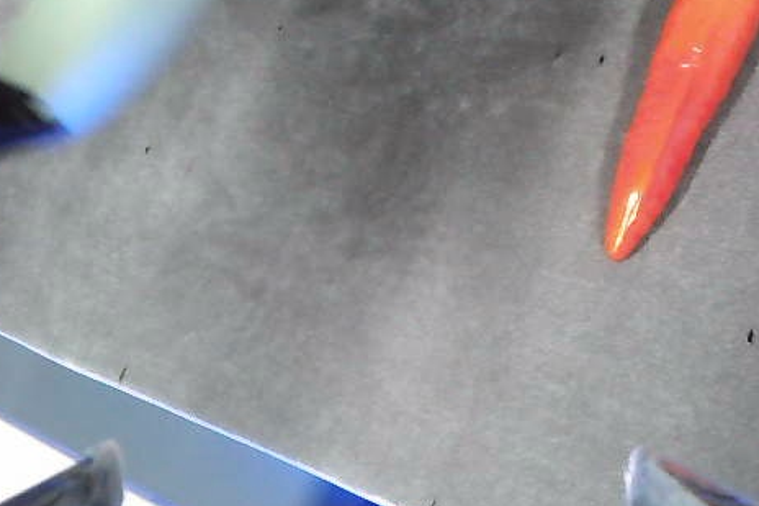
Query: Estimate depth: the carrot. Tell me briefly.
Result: It's roughly 12.9 in from the lens.
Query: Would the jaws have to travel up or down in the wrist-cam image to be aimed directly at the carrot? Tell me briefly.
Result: The answer is up.
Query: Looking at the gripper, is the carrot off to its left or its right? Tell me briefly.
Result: Right for the carrot.
